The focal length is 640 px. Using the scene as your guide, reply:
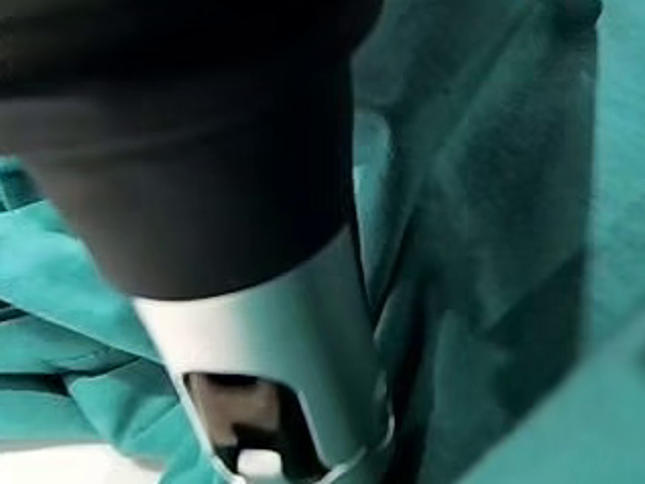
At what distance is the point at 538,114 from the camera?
100 mm

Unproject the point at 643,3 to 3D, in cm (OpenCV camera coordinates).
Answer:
(5.7, -4.3, 10.8)

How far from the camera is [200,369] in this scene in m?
0.070

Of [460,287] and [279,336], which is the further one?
[460,287]

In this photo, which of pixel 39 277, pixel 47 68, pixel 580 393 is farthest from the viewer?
pixel 39 277

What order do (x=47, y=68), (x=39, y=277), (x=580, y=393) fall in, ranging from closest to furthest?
1. (x=47, y=68)
2. (x=580, y=393)
3. (x=39, y=277)

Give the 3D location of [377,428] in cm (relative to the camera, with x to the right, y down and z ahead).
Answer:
(0.7, 2.3, 8.1)

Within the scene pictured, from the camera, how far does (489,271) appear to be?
9.7 cm

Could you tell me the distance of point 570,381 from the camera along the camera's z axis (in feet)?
0.295

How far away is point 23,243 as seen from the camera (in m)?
0.128

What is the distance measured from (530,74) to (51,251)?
0.093 meters

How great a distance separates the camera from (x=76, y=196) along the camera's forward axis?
0.062 metres

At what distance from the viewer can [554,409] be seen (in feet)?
0.285

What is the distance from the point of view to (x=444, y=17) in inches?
4.25

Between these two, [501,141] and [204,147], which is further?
[501,141]

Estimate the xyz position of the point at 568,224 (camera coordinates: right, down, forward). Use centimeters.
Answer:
(3.9, -0.3, 9.8)

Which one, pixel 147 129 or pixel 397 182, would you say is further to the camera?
pixel 397 182

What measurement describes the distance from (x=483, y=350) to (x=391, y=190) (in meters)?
0.028

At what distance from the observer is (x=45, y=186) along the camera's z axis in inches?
2.51

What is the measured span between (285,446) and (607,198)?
6.3 centimetres
